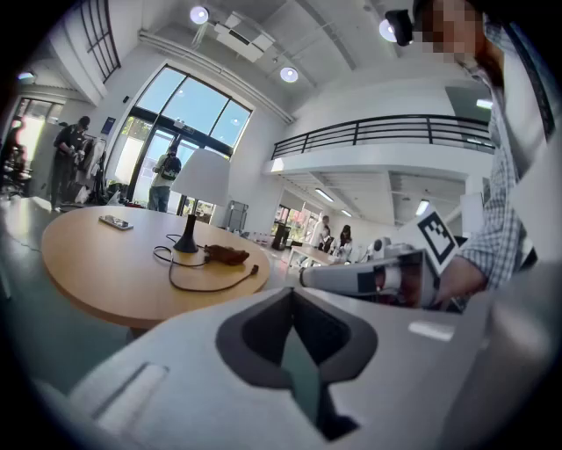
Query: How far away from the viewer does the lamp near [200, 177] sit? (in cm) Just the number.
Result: 34
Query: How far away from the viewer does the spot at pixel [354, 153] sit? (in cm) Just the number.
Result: 210
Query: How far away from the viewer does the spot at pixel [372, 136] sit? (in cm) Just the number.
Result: 198
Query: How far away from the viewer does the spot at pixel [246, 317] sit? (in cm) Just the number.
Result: 6
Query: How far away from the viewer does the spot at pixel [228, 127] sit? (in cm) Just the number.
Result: 327
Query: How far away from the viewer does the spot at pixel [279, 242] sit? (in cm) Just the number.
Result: 435
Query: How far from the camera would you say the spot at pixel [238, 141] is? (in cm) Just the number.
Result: 341
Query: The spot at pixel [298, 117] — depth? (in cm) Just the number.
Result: 352
